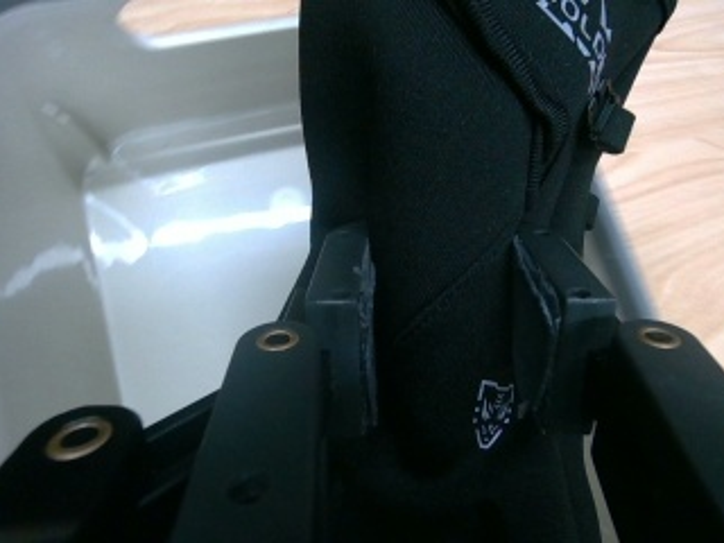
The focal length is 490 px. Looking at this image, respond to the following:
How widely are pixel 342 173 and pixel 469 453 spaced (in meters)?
0.061

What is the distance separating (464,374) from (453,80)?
54 millimetres

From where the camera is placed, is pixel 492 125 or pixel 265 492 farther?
pixel 492 125

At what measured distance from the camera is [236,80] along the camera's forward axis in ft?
0.730

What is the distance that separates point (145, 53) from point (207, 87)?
2.9 cm

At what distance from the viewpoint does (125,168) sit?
0.765 feet

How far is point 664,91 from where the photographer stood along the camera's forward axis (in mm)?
273

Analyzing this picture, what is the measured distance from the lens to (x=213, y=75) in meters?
0.217

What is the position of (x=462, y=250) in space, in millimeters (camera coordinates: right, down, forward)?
(19, -4, 90)

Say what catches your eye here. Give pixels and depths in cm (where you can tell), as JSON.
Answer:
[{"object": "grey tray", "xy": [26, 227]}, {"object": "black zippered pouch", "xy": [458, 170], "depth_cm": 8.7}]

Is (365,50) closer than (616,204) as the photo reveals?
Yes

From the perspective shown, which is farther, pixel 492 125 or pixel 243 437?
pixel 492 125

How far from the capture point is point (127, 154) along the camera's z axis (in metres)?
0.235

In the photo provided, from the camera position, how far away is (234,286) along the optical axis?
0.225 meters

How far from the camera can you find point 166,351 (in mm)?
216

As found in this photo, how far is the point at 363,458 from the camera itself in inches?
3.69

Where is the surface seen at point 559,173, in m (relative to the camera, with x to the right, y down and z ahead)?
(0.040, -0.020, 0.095)

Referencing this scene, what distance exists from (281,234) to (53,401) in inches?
4.23
